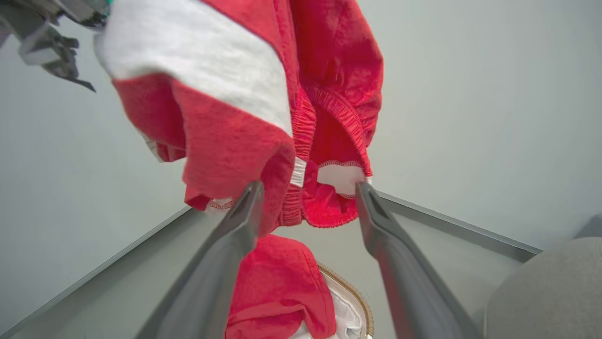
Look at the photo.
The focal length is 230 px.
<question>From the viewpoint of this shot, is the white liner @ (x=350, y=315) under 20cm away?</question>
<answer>no</answer>
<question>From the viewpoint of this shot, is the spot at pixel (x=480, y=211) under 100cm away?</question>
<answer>yes</answer>
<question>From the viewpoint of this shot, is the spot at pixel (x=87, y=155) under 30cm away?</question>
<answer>no</answer>
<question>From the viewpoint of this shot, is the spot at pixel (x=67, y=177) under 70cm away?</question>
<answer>yes</answer>
